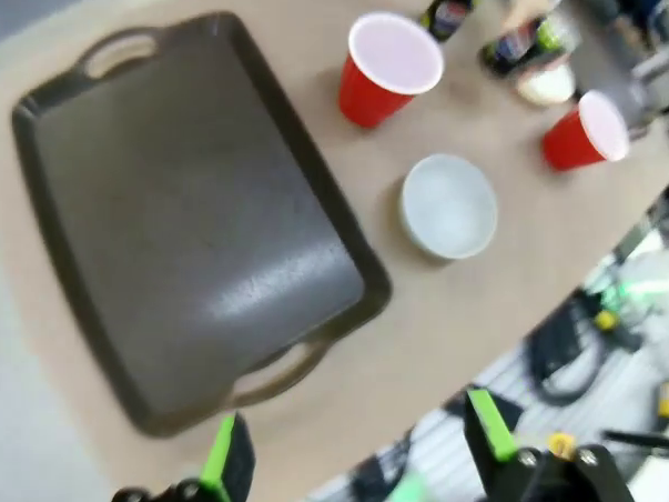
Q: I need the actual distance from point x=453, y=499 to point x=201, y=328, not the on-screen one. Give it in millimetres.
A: about 486 mm
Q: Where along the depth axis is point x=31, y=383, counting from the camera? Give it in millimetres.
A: about 298 mm
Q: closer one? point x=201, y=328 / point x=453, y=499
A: point x=201, y=328
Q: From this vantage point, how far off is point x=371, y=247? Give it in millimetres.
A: about 387 mm
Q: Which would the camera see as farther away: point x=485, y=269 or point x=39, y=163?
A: point x=485, y=269
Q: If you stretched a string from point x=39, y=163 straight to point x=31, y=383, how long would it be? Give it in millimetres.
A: about 220 mm
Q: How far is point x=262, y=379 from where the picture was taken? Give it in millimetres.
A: about 361 mm
